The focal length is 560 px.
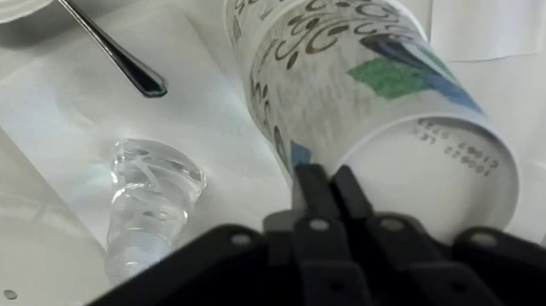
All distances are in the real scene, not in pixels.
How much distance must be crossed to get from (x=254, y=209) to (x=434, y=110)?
13.23 inches

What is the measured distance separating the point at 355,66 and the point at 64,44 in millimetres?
285

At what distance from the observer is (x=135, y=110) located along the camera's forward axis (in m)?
0.431

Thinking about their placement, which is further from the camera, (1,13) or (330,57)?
(1,13)

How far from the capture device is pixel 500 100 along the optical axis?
0.454 metres

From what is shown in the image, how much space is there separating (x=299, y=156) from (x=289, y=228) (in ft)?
0.148

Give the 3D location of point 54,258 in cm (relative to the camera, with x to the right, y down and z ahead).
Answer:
(-20.8, 10.0, 51.3)

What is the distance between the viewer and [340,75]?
0.188m

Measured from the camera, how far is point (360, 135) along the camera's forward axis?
167 mm

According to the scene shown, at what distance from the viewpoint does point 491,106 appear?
0.456m

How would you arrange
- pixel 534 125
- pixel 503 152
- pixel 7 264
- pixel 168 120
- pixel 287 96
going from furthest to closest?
pixel 7 264 > pixel 534 125 > pixel 168 120 > pixel 287 96 > pixel 503 152

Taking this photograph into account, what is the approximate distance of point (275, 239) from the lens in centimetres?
13.1

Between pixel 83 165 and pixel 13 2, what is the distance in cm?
15.6

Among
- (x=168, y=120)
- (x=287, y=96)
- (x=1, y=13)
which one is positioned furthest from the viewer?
(x=168, y=120)

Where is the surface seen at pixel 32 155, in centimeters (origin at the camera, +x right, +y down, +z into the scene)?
(-19.4, 0.2, 43.1)

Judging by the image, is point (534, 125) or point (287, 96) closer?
point (287, 96)

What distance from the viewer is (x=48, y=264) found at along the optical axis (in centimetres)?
51.7

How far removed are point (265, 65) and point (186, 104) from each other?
218mm

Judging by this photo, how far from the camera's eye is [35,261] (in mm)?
514

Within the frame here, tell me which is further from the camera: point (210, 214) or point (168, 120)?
point (210, 214)

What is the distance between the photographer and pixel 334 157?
16.8cm

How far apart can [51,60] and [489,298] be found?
1.241 ft

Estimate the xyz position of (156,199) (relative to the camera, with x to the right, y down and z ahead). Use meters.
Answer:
(-0.087, 0.035, 0.408)
